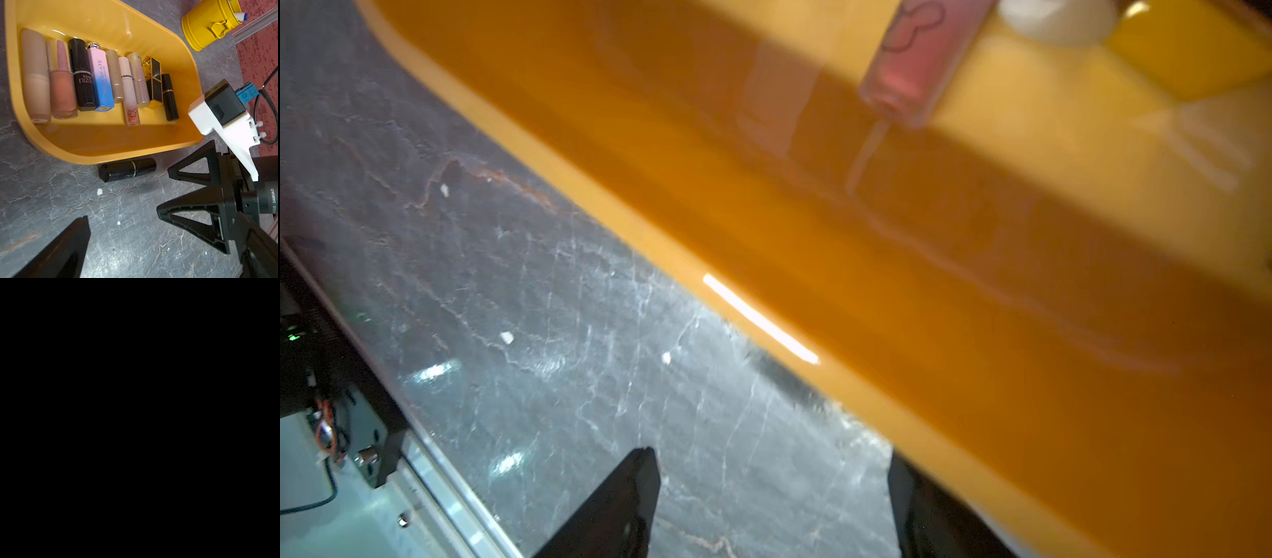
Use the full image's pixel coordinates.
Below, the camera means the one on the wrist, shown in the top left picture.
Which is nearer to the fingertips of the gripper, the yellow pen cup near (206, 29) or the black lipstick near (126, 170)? The black lipstick.
